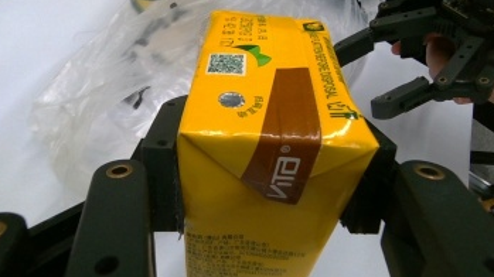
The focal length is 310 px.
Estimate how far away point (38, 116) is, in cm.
21.0
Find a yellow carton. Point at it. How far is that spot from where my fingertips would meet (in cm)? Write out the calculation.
Where the fingertips would meet: pixel (249, 121), depth ≈ 11.2 cm
Yellow carton: pixel (272, 158), depth ≈ 7.1 cm
Forward = object depth − fingertip depth = 7.1 − 11.2 = -4.1 cm
Right of the fingertips ≈ 0.2 cm
Down from the fingertips ≈ 0.8 cm
Distance = √(forward² + right² + down²) = √((-4.1)² + 0.2² + 0.8²) = 4.2 cm
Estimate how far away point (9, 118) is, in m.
0.235
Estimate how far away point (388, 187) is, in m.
0.076
